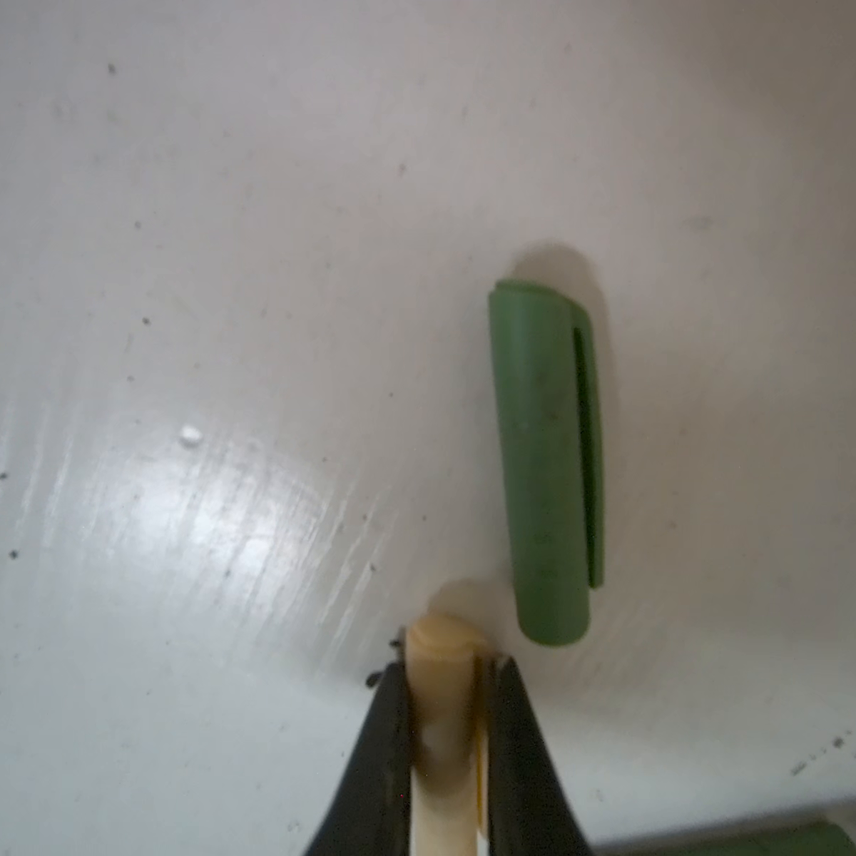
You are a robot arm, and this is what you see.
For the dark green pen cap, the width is 0.017 metres.
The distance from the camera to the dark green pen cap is 0.074 metres.
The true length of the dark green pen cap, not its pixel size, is 0.059 metres.
